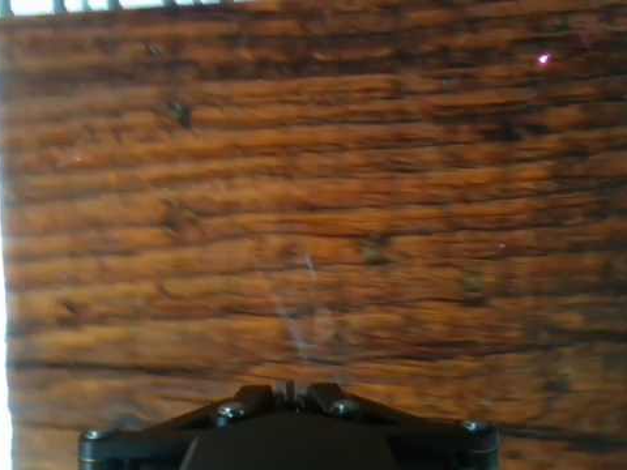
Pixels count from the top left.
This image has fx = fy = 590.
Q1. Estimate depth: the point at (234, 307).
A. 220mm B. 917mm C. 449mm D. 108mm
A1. C. 449mm

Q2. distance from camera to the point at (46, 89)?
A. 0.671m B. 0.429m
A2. B. 0.429m

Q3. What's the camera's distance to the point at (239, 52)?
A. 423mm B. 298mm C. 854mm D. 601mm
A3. A. 423mm

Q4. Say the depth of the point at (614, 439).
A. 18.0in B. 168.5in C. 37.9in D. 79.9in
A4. A. 18.0in

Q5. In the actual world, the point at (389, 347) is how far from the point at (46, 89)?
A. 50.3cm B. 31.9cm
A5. B. 31.9cm

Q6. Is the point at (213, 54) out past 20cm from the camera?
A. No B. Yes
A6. B. Yes

